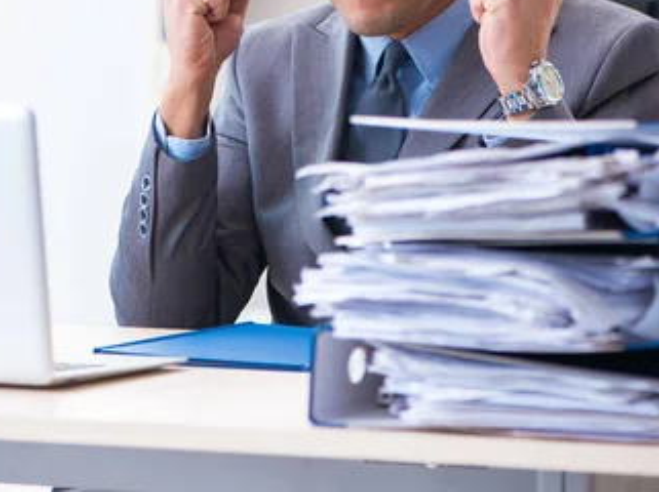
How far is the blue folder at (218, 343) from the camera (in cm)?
321.7
